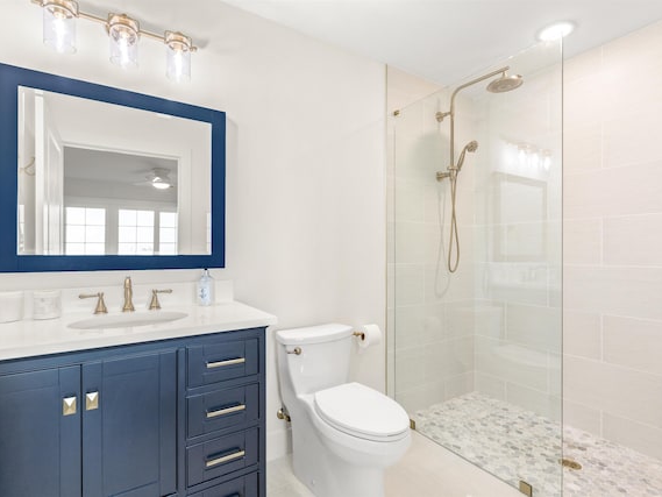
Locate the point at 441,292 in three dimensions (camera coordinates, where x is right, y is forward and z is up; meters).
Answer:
(0.71, 2.36, -0.28)

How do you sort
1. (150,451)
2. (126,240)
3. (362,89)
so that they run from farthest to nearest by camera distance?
(362,89), (126,240), (150,451)

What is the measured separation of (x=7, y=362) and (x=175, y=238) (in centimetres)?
81

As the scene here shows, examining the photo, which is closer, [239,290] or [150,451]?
[150,451]

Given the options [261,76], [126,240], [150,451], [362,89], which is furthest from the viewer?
[362,89]

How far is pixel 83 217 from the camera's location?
1580mm

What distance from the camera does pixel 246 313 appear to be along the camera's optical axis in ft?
5.30

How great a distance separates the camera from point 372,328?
226 cm

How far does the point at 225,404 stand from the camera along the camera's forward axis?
1.43 metres

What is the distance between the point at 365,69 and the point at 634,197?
71.1 inches

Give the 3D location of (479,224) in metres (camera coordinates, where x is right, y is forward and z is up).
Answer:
(0.88, 2.18, 0.14)

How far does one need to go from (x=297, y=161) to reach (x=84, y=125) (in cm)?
102

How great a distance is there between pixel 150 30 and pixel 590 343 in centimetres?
305

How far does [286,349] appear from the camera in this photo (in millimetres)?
1869

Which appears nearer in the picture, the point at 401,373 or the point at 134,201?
the point at 134,201

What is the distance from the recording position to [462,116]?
7.20 ft

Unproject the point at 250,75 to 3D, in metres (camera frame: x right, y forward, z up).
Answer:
(-0.43, 1.98, 0.93)

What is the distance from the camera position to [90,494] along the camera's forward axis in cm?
119

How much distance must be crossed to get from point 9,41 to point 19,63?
0.28 ft

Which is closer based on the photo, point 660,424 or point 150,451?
point 150,451

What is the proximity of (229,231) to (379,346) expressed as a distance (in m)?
1.29

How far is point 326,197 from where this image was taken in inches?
88.5

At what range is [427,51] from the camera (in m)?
2.36
